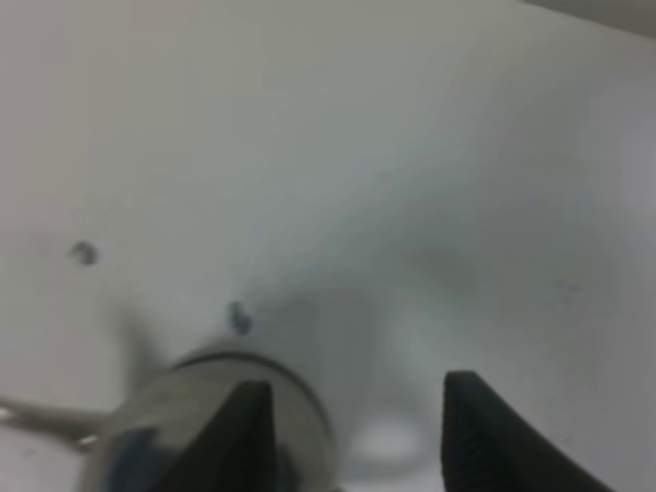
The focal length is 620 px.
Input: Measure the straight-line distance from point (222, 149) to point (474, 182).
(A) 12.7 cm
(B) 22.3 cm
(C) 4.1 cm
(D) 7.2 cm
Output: A
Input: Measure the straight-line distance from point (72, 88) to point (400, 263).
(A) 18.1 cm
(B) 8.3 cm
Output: A
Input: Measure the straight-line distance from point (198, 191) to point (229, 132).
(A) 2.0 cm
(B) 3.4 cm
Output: B
